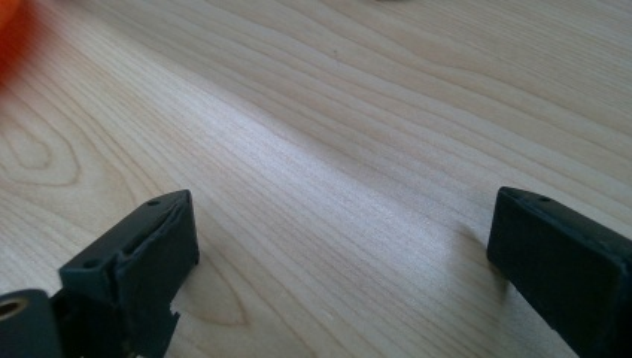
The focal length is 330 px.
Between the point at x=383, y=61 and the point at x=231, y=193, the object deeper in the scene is the point at x=383, y=61.
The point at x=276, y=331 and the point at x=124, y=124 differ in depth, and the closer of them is the point at x=276, y=331.
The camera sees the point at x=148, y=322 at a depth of 2.5 inches.
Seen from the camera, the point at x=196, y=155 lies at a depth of 4.5 inches.
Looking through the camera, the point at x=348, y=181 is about 4.3 inches away.
